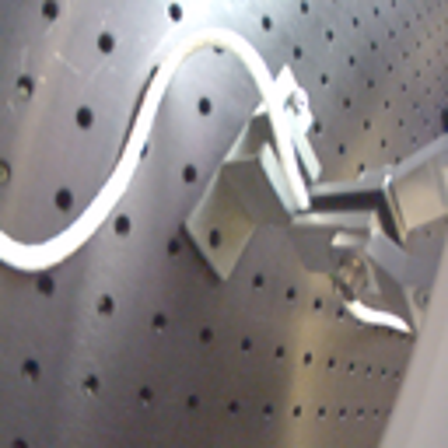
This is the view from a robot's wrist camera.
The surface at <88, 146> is 0 centimeters above the work surface.
